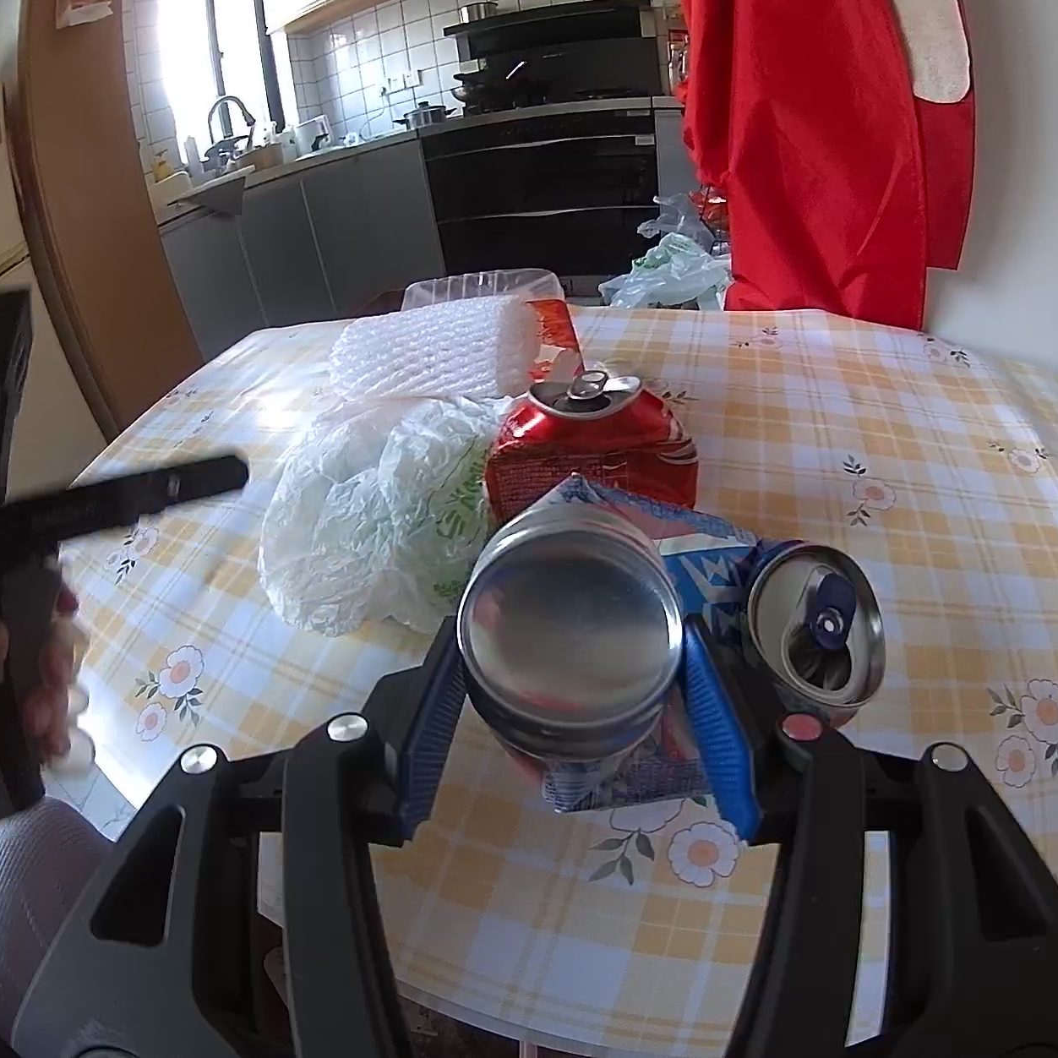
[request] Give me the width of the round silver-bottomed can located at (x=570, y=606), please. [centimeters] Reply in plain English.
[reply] 5.3 cm wide.
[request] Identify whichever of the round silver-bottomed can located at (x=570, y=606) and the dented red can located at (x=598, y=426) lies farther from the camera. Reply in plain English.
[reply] That's the dented red can.
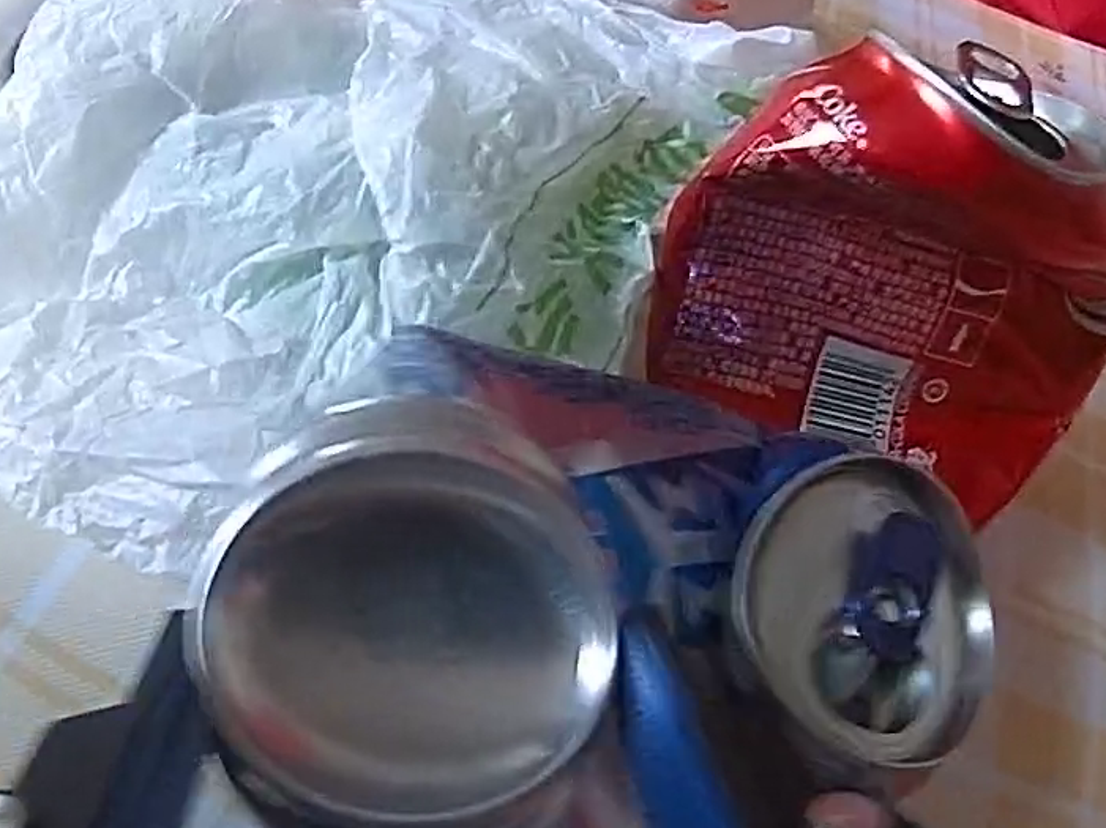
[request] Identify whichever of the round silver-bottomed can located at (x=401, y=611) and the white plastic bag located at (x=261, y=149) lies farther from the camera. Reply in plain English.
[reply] That's the white plastic bag.
